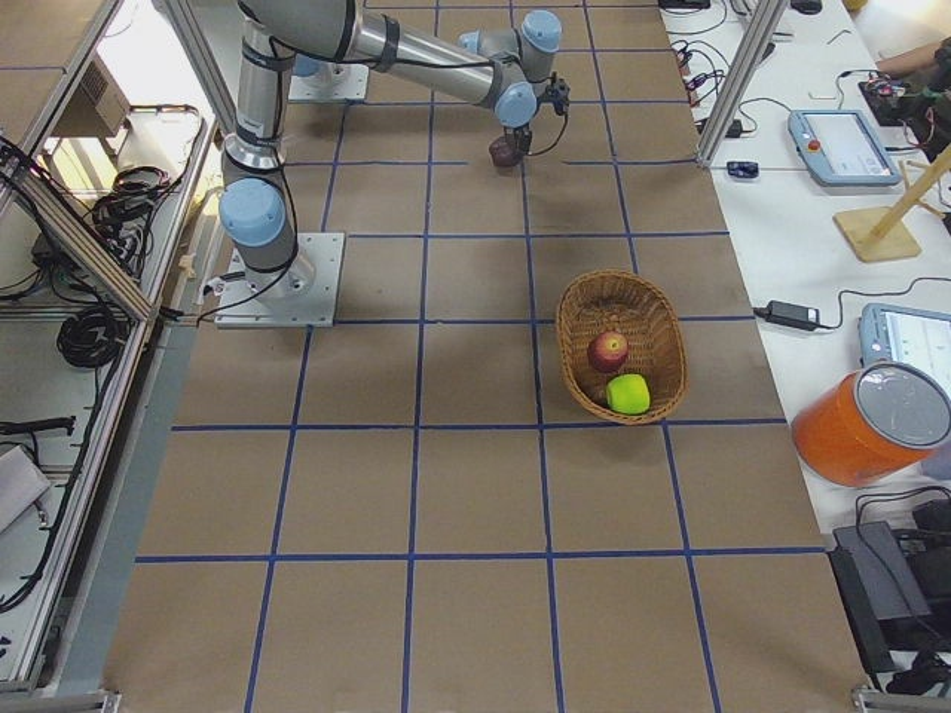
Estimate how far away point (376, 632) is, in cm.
89.1
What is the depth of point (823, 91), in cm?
168.1
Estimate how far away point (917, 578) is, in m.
0.907
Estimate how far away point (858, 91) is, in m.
1.679
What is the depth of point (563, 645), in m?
0.878
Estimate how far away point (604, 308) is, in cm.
118.2
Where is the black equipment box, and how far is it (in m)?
(895, 585), 0.901 m
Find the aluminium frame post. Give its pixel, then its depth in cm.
(761, 31), 110.2 cm
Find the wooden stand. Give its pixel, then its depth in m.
(875, 233), 1.370 m
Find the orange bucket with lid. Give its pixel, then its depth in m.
(875, 421), 0.921 m
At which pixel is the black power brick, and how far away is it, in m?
(776, 311), 1.261 m
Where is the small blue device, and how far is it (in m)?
(734, 168), 1.494 m
